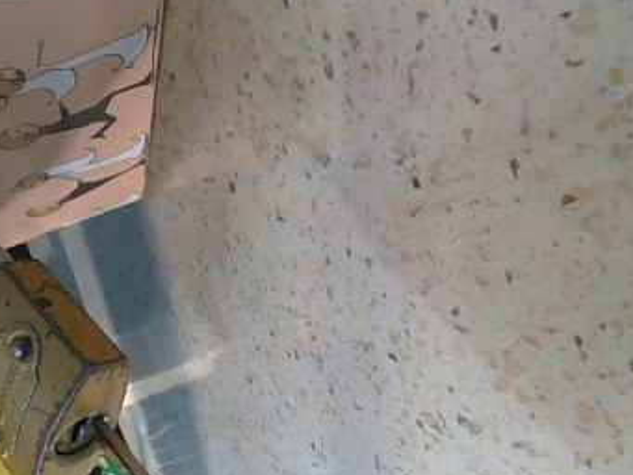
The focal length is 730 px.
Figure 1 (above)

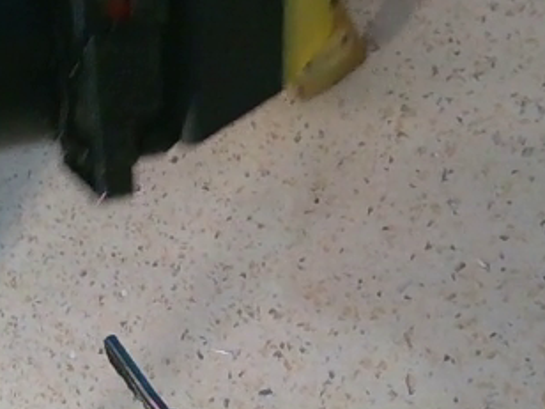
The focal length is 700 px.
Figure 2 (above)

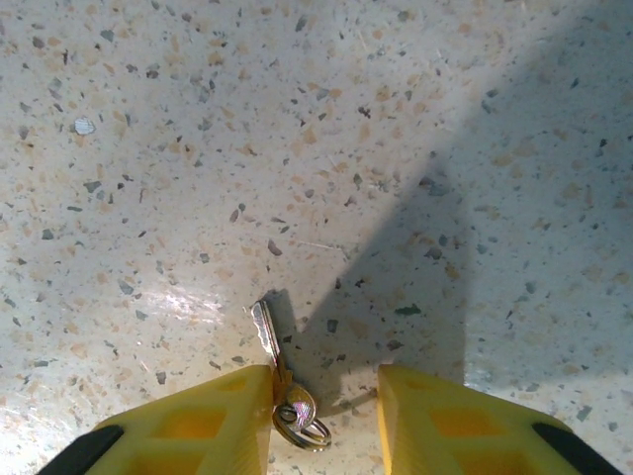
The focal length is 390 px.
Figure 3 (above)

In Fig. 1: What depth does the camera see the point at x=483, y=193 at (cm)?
It's about 11.0 cm away.
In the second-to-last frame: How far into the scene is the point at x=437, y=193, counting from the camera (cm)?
23.3 cm from the camera.
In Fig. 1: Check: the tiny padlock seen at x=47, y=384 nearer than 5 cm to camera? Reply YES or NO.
NO.
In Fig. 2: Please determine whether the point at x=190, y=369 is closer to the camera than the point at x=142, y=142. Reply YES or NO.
NO.
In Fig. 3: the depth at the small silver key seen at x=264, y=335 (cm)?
The small silver key seen at x=264, y=335 sits about 9.4 cm away.
